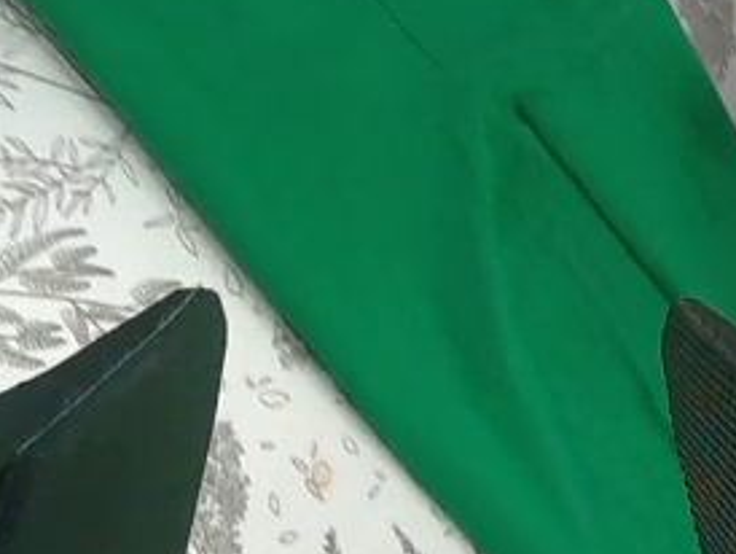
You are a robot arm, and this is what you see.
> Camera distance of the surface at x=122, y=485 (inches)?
4.3 in
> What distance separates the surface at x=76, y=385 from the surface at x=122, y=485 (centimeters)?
1.1 cm
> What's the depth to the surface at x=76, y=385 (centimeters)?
10.7 cm
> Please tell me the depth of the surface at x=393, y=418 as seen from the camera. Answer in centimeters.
35.0 cm
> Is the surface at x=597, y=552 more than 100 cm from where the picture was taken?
no
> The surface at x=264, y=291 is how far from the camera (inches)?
12.5 in
